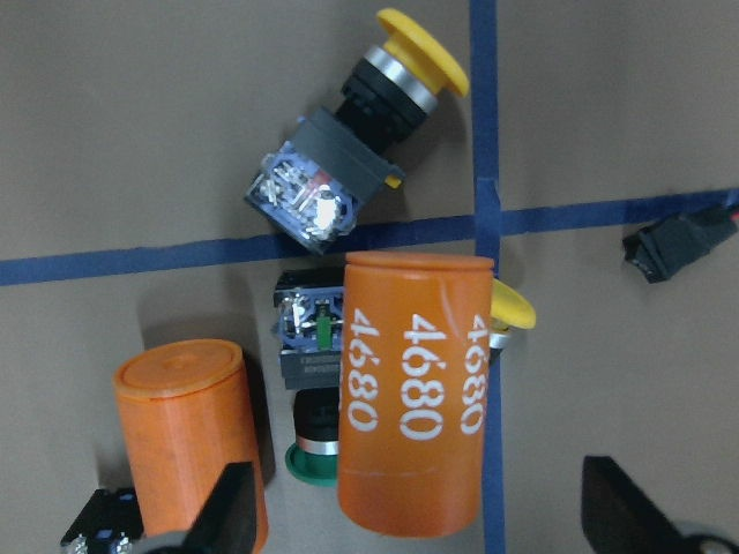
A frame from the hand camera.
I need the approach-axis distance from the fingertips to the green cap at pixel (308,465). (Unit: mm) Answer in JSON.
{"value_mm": 41}
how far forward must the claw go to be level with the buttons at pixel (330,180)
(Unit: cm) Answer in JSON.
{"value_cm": 2.5}
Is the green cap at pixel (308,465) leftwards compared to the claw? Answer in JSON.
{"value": true}
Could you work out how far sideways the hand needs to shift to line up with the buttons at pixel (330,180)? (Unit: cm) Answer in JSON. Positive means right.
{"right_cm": -2.6}
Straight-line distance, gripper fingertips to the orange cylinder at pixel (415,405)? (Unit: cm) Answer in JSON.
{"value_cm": 3.0}
